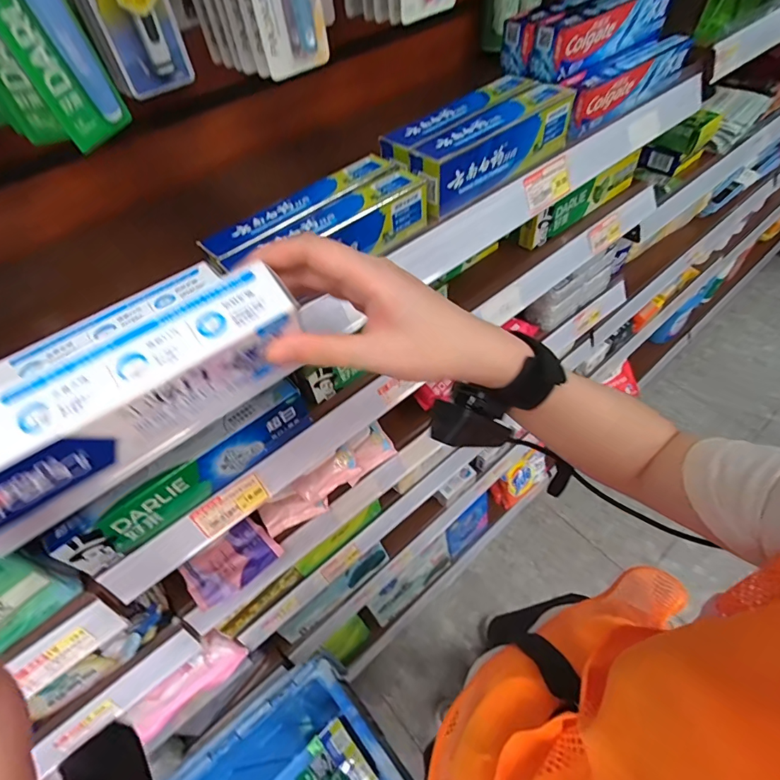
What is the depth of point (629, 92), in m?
0.47
